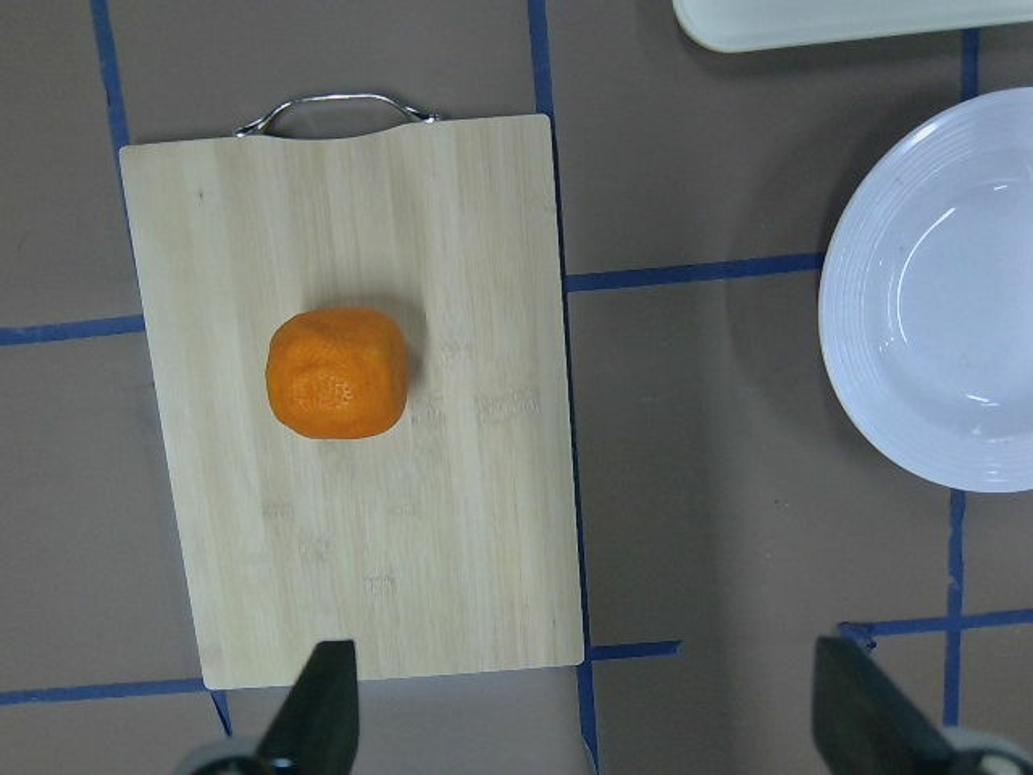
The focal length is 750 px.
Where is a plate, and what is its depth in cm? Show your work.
Location: (927, 278)
Edge pixels: (925, 123), (925, 477)
Apparent size = 477 − 123 = 354 px
Real size ≈ 19.7 cm
Distance = focal length × real size / apparent size = 750 × 19.7 / 354 = 41.7 cm
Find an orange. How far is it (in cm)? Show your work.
Location: (334, 367)
Edge pixels: (265, 373), (407, 373)
Apparent size = 407 − 265 = 142 px
Real size ≈ 7.3 cm
Distance = focal length × real size / apparent size = 750 × 7.3 / 142 = 38.6 cm
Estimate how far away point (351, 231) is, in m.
0.422
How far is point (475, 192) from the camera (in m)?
0.419
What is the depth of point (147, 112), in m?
0.418
